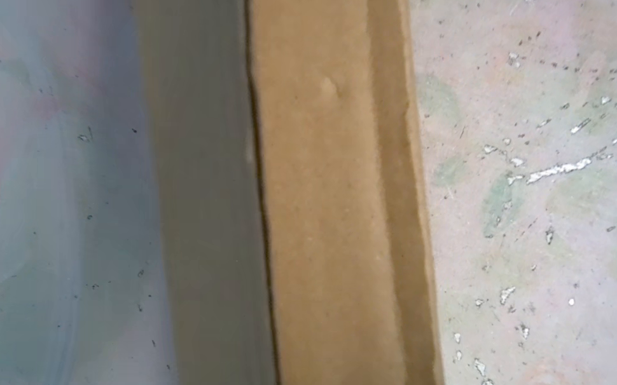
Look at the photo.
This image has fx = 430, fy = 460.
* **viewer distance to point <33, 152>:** 292 mm.
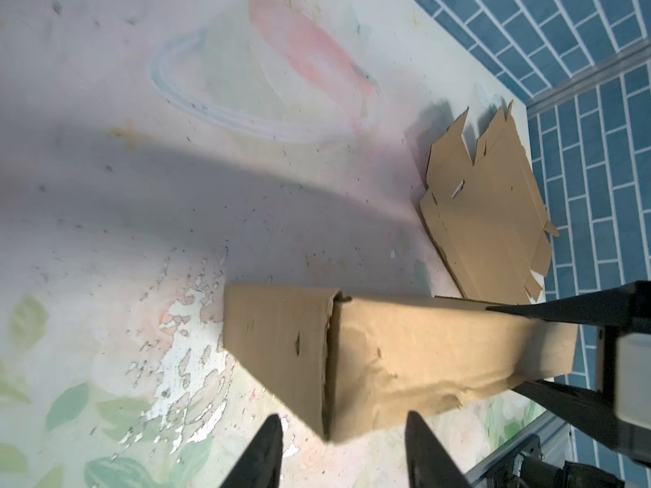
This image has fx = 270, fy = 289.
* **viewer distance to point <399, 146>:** 404 mm.
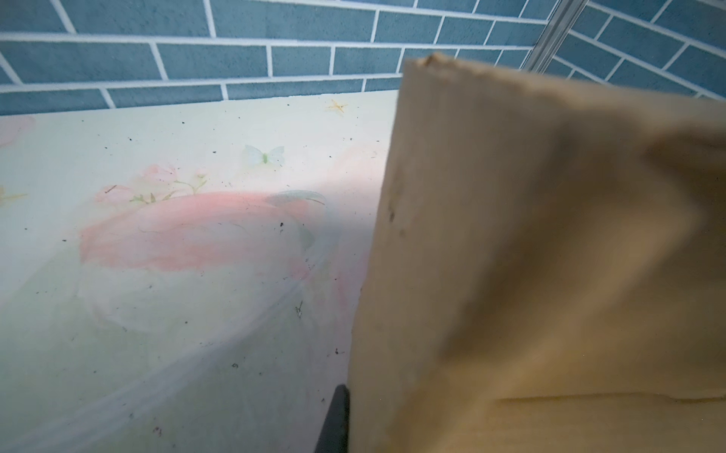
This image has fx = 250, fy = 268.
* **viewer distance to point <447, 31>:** 429 mm.
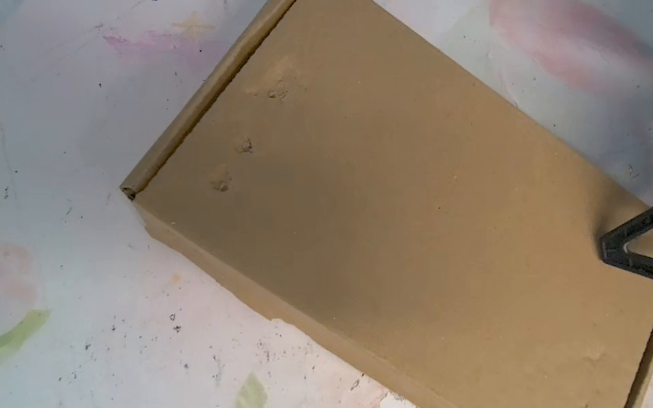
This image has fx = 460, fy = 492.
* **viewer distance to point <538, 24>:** 355 mm.
